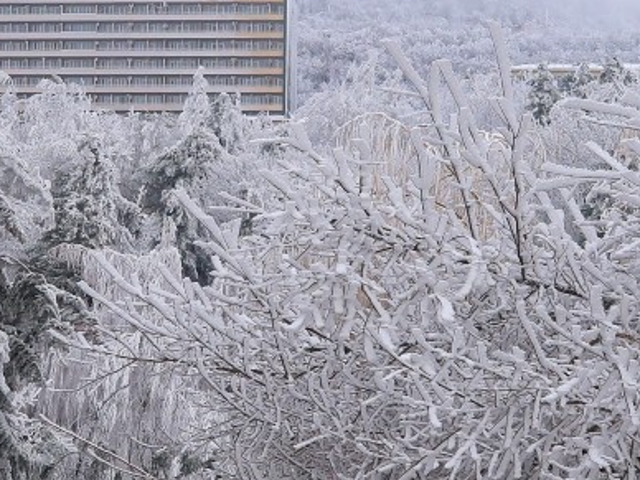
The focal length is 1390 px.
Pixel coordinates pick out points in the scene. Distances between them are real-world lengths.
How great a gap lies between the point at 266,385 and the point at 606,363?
1.44 m

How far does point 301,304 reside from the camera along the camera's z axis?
4.39m

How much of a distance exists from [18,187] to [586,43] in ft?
200

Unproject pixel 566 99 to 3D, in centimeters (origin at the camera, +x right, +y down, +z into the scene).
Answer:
(59, -34, 337)

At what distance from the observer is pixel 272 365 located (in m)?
4.56

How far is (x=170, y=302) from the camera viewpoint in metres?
4.71

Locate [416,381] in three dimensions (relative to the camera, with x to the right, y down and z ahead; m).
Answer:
(0.26, 0.38, 3.79)

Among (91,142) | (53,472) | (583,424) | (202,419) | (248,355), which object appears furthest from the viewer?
(91,142)

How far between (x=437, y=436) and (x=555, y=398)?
64 cm

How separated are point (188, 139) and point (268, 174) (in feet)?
70.9

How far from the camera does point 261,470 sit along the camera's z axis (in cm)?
498

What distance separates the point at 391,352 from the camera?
3.58 m

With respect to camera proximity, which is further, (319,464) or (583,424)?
(319,464)

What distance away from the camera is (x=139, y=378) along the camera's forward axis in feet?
43.9

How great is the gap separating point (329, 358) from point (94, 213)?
10.6 meters

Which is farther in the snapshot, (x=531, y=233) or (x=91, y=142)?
(x=91, y=142)

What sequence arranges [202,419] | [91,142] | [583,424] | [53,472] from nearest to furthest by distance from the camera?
[583,424] → [202,419] → [53,472] → [91,142]

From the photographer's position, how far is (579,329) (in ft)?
12.5

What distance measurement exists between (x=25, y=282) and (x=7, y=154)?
1078 millimetres

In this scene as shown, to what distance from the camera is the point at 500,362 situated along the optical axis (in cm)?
379

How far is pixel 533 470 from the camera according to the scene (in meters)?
4.16

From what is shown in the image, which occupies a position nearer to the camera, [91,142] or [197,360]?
[197,360]

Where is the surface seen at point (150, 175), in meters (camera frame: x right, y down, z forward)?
(-3.14, -1.20, 25.66)
